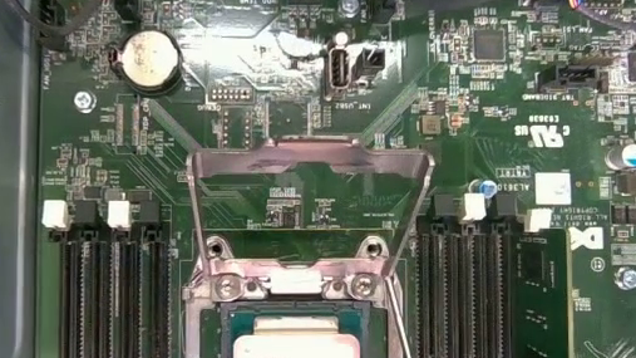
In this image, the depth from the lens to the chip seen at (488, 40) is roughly 18.2 cm.
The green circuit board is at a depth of 18.1 cm.
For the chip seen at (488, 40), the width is 1.2 cm.
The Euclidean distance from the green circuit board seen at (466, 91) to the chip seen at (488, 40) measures 2.1 cm.
